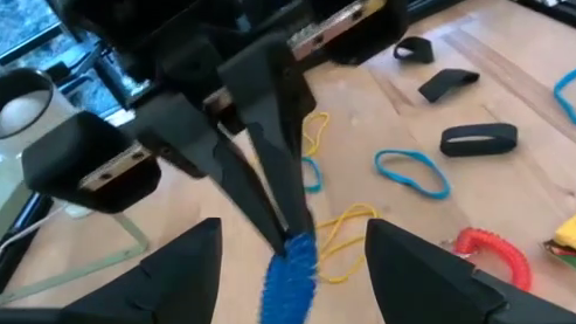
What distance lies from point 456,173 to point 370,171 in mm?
72

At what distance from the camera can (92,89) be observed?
222.3cm

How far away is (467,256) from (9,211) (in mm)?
314

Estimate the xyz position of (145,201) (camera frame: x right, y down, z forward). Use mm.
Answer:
(-185, 51, 474)

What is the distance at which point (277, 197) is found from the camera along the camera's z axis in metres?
0.141

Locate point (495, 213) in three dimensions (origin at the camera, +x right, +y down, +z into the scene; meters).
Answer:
(0.146, 0.036, 0.277)

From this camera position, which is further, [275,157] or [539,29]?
[539,29]

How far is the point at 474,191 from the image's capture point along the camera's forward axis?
0.979ft

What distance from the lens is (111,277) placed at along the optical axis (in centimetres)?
38.6

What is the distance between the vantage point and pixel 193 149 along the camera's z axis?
0.151m

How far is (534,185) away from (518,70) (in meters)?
0.153

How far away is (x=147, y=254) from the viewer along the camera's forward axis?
0.392 metres

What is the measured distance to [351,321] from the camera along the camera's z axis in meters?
0.256

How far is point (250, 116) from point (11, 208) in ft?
0.706

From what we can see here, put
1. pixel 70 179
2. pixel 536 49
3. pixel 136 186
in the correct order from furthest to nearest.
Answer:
1. pixel 536 49
2. pixel 136 186
3. pixel 70 179

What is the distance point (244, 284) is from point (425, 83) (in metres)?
0.268

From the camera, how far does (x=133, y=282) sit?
0.211 feet

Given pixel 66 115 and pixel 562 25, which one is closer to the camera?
pixel 562 25

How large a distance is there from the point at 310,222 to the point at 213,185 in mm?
315

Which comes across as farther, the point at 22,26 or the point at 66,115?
the point at 22,26

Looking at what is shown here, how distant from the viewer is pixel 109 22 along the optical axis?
14.3 centimetres

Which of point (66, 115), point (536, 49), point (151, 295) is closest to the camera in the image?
point (151, 295)

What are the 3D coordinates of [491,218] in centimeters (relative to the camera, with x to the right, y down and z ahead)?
(14.2, 4.0, 27.6)
